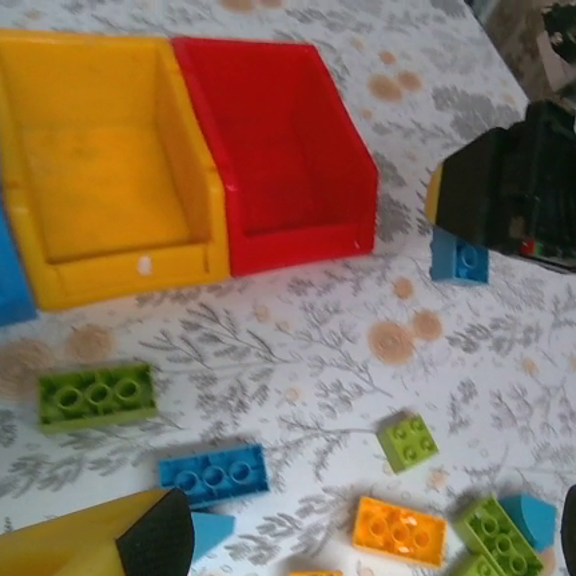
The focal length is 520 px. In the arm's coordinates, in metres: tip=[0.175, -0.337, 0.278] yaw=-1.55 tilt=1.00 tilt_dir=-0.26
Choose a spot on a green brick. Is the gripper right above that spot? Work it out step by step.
Green brick: pixel (98, 396)
Spot straight below the gripper: (203, 574)
Offset right in the image: about -0.077 m
Offset up in the image: about 0.098 m
Image right, in the arm's axes = (cos(yaw), sin(yaw)) = (cos(-1.55), sin(-1.55)) = (0.021, -1.000)
Image up, in the arm's axes = (-sin(yaw), cos(yaw)) = (1.000, 0.021)
Move = offset right * image right + offset up * image up = -0.077 * (0.021, -1.000) + 0.098 * (1.000, 0.021) = (0.096, 0.079) m
New position = tip + move = (0.175, -0.337) + (0.096, 0.079) = (0.271, -0.258) m
Distance to move = sqrt(0.096^2 + 0.079^2) = 0.124 m
Lined up (within 0.02 m)? 0.124 >= 0.02, so no
